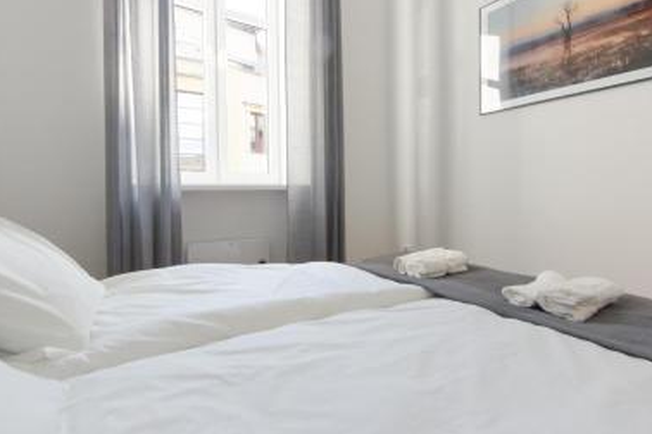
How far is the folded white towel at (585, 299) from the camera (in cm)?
88.4
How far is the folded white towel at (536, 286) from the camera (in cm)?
95.0
